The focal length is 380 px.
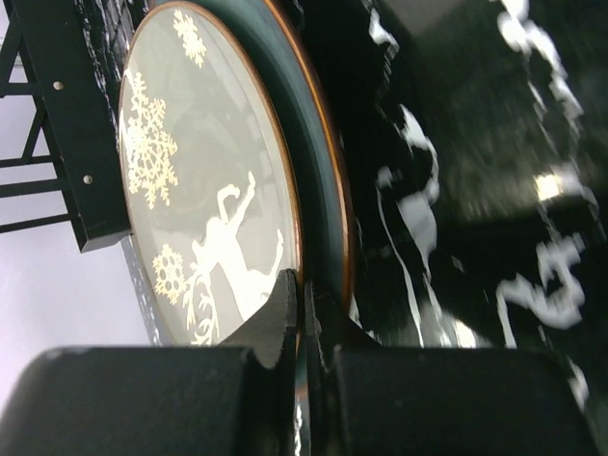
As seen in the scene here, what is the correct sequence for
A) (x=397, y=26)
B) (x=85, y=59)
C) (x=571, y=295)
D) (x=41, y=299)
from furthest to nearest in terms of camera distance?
(x=41, y=299), (x=85, y=59), (x=397, y=26), (x=571, y=295)

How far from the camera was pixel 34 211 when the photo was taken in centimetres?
69.1

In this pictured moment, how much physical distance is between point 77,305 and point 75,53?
0.50 meters

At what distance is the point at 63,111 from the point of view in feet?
1.21

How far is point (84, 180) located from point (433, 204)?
36.6 centimetres

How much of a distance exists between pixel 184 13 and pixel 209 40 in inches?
0.91

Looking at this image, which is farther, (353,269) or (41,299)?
(41,299)

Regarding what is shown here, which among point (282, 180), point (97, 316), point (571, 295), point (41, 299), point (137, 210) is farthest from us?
point (97, 316)

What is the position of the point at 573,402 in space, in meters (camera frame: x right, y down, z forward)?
(0.023, 0.015, 0.031)

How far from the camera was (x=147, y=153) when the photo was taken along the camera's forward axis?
0.791 feet

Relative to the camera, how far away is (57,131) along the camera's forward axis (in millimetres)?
364

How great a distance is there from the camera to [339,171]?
11.2 cm

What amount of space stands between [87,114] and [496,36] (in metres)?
0.40

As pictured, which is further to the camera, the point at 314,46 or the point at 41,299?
the point at 41,299

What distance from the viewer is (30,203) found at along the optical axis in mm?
690

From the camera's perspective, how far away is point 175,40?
178 millimetres

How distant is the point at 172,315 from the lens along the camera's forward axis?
0.807ft

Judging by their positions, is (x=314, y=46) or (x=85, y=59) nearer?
(x=314, y=46)

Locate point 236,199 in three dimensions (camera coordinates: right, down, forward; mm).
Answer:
(-31, -13, 176)

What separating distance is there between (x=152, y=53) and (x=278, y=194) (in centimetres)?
11.9

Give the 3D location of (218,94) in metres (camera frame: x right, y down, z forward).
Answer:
(-0.038, -0.058, 0.166)

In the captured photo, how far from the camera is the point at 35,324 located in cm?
67.4

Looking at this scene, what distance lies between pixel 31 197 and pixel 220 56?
716mm
